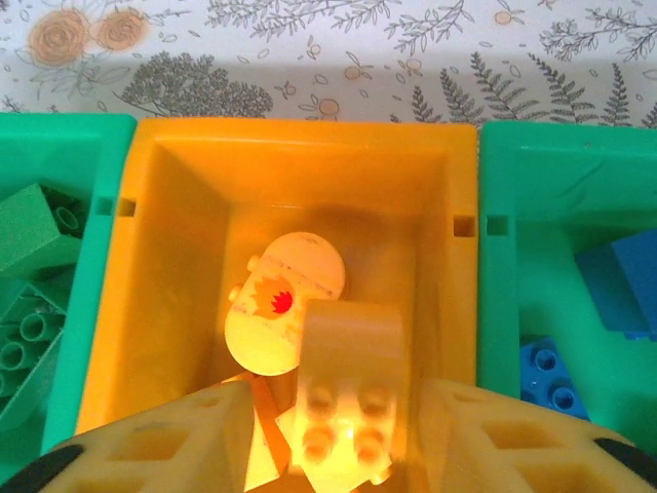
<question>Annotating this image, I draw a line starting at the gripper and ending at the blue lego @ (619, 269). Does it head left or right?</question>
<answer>Right</answer>
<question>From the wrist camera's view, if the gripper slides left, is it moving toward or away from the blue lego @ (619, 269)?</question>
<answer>Away from</answer>
